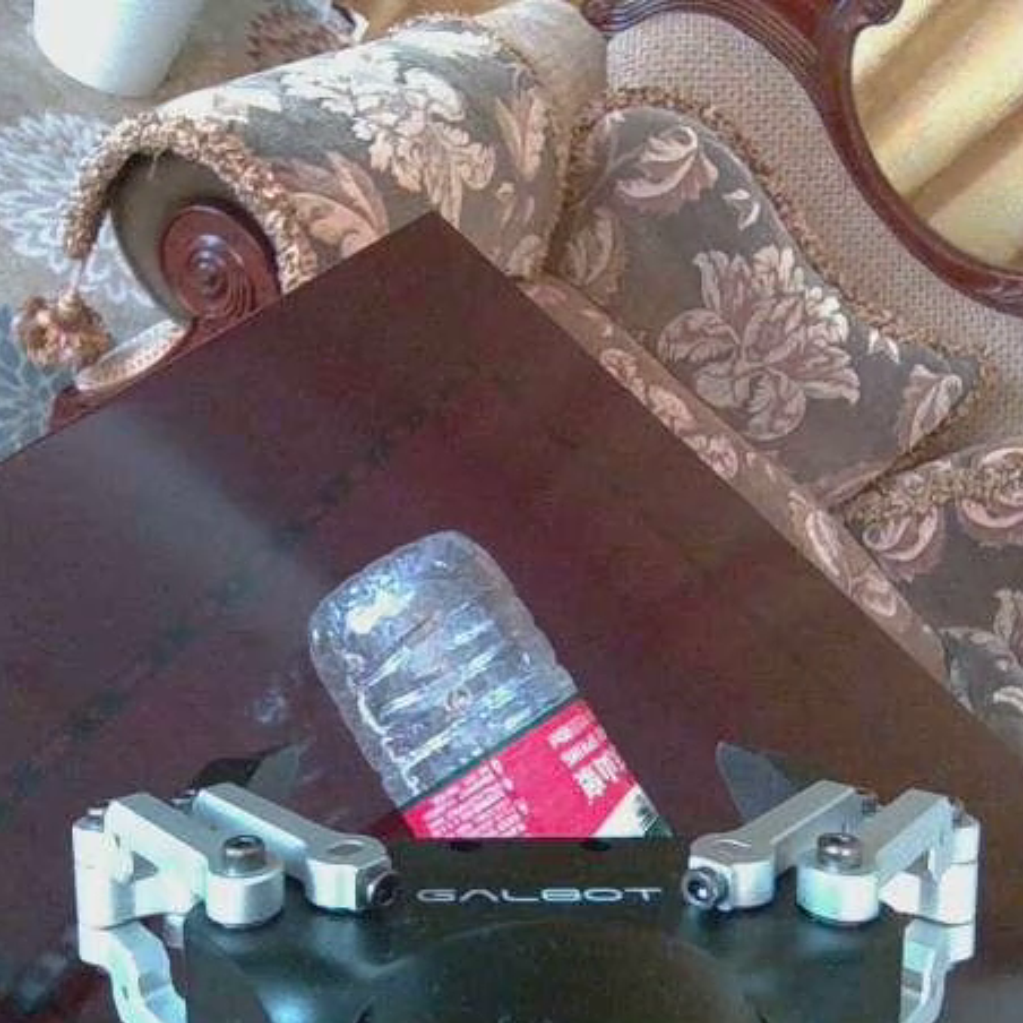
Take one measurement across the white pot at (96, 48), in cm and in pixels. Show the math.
True span ≈ 24.3 cm
Opposite edges: (41, 48), (179, 48)
Apparent span = 179 − 41 = 138 px
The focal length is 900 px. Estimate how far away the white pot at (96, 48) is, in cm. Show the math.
Distance from the camera = focal length × true span ÷ apparent span = 900 × 24.3 ÷ 138 = 158.5 cm
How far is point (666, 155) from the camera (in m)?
1.22
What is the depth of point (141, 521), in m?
0.28
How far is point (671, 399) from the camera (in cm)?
128.6
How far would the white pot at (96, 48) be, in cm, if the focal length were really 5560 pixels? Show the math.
Distance from the camera = focal length × true span ÷ apparent span = 5560 × 24.3 ÷ 138 = 979.0 cm
